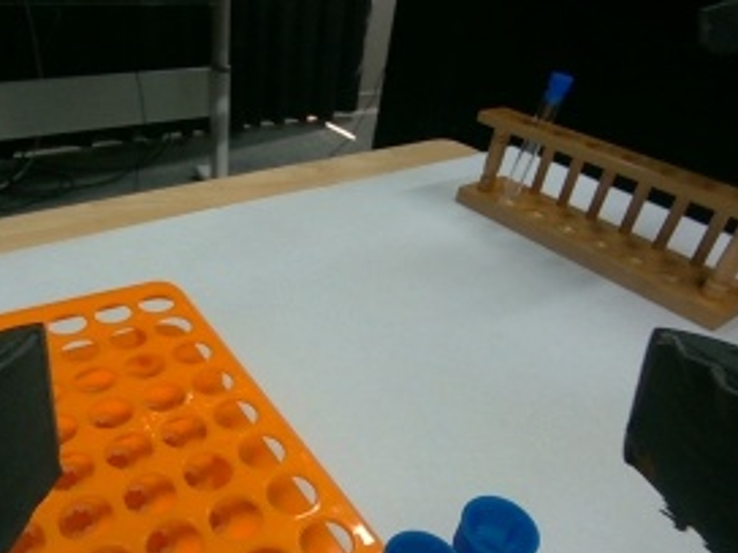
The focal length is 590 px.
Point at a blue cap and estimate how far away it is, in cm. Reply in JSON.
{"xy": [497, 535], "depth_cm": 13.0}
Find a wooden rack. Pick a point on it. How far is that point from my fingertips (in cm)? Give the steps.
Where the fingertips would meet: at (335, 365), depth ≈ 11.4 cm
Wooden rack: at (701, 291), depth ≈ 42.4 cm
Forward = object depth - fingertip depth = 42.4 - 11.4 = 31.0 cm
Right of the fingertips ≈ 29.2 cm
Down from the fingertips ≈ -3.3 cm
Straight-line distance = √(forward² + right² + down²) = √(31.0² + 29.2² + (-3.3)²) = 42.7 cm
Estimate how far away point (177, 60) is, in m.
2.135
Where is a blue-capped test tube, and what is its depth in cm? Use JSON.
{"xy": [557, 79], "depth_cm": 46.5}
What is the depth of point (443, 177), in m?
0.607
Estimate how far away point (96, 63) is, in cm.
194.4
